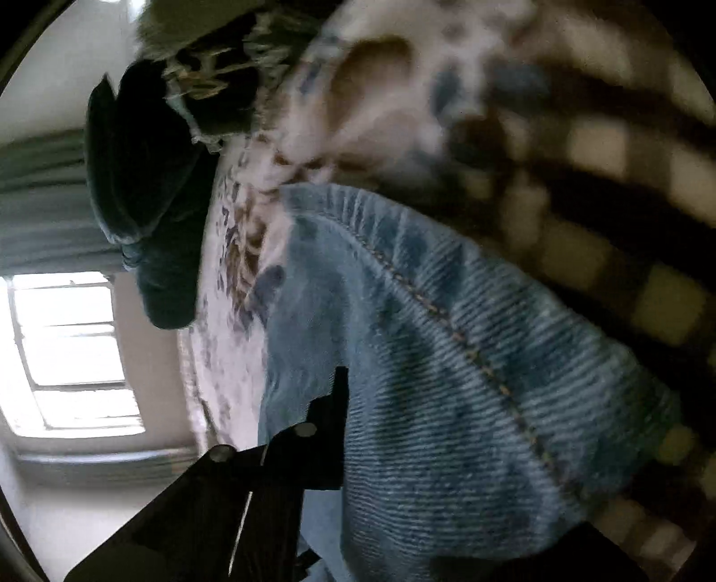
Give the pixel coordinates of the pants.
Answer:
[470,358]

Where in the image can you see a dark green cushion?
[143, 202]

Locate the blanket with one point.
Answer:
(250, 277)

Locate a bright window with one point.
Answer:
(71, 353)

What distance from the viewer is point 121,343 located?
1.31m

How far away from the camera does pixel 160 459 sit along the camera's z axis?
1559 millimetres

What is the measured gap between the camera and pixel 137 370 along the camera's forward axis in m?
1.43

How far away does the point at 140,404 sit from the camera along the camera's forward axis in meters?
1.49

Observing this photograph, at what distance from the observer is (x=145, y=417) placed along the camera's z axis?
1.54m

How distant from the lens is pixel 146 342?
1443mm

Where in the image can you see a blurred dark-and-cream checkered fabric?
[603, 178]
